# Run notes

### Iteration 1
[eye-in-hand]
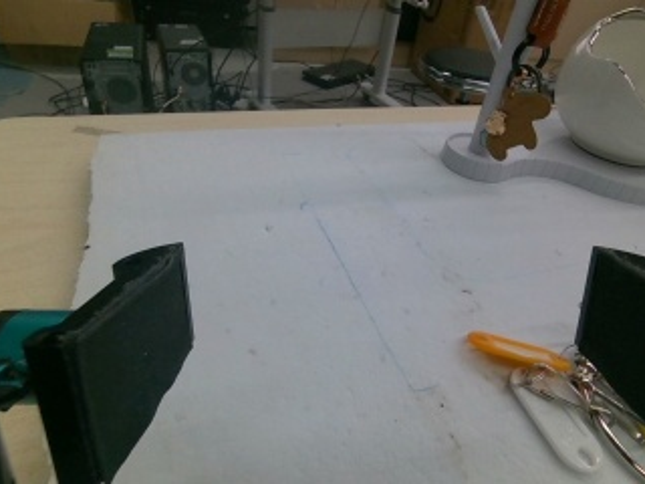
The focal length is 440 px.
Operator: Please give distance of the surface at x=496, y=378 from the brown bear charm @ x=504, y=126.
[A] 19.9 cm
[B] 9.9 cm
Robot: A
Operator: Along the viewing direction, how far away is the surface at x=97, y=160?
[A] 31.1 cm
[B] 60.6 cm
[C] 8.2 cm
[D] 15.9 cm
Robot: A

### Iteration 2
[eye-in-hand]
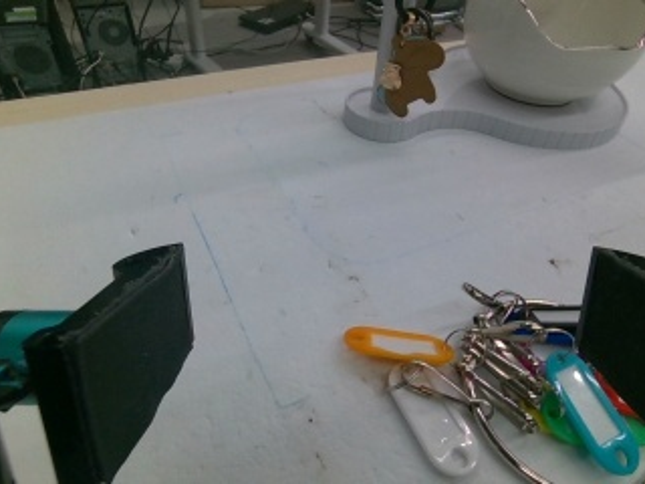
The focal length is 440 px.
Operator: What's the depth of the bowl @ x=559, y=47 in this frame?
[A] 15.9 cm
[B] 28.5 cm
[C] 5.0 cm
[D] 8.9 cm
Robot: B
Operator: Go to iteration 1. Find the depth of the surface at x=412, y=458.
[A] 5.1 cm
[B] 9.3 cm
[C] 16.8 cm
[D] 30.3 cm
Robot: C
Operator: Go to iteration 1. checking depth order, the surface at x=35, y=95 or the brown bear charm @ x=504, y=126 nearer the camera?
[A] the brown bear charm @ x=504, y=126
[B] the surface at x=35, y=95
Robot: A
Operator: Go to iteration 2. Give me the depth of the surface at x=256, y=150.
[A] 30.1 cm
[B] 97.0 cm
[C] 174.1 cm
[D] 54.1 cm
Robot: A
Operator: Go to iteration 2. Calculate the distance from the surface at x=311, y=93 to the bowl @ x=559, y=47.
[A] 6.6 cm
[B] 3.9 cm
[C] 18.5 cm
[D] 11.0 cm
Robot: C
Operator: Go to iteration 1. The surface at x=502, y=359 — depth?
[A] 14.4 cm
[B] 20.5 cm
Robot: B
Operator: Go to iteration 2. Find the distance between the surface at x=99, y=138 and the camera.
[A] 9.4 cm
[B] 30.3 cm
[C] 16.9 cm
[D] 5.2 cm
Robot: B
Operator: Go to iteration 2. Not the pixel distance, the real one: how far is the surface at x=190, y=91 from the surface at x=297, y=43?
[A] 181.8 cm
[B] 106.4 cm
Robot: A
